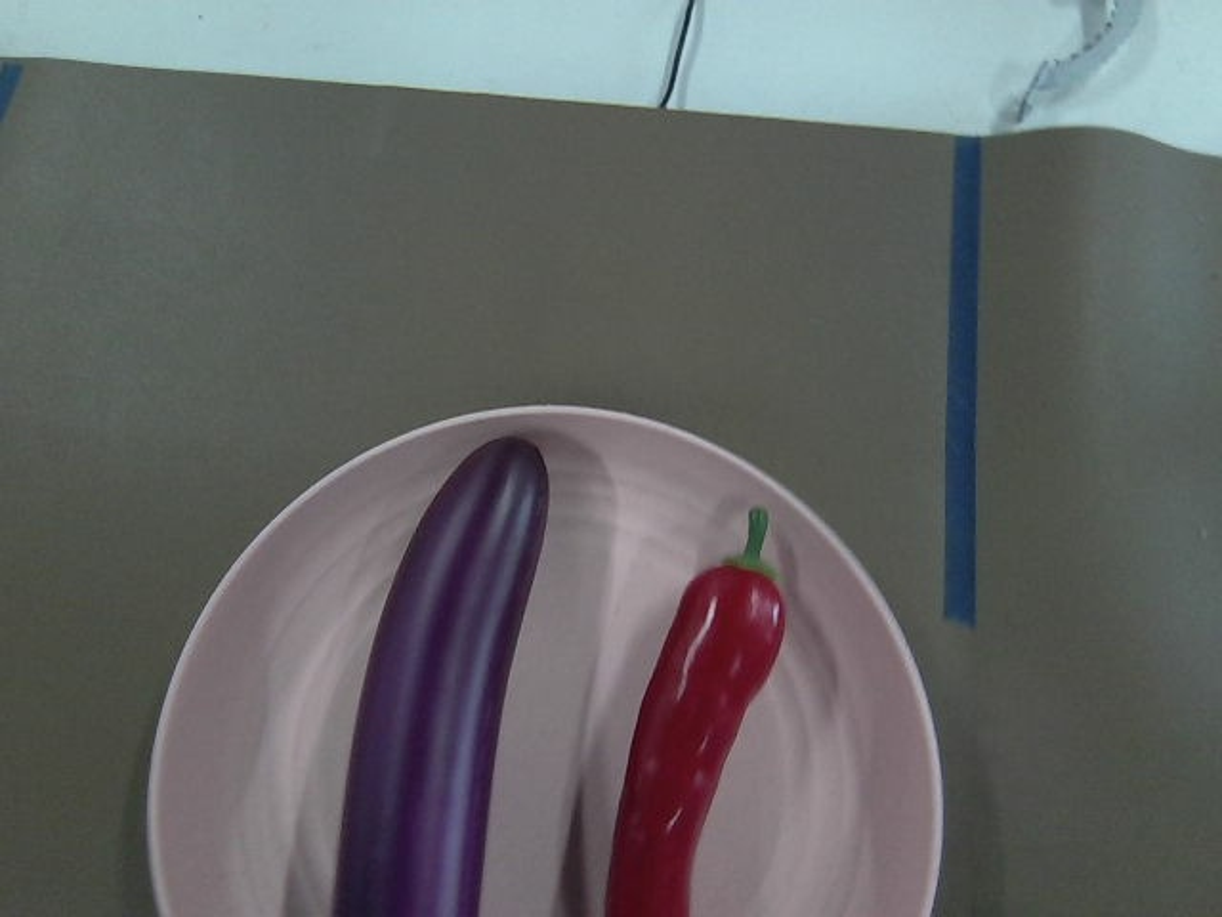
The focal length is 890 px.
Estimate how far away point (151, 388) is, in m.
0.33
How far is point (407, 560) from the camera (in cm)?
27.3
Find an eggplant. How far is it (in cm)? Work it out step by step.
Pixel: (422, 759)
Endpoints: (367, 666), (504, 690)
Size in the image = √((504 − 367)² + (690 − 666)²) = 139 px
Actual size ≈ 4.0 cm
Distance from the camera = focal length × actual size / size in the image = 890 × 4.0 / 139 = 25.6 cm
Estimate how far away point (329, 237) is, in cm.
34.6
